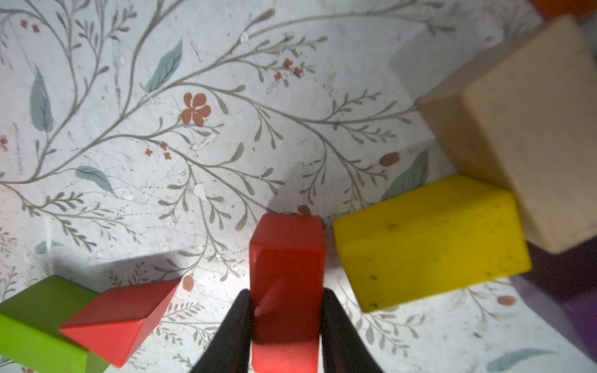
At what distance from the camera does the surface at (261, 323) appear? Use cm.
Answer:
8.4
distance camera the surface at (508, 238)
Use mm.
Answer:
70
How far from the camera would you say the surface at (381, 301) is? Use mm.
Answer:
82
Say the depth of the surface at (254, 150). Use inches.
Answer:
4.1
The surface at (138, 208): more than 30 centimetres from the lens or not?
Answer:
no
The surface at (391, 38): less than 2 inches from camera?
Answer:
no
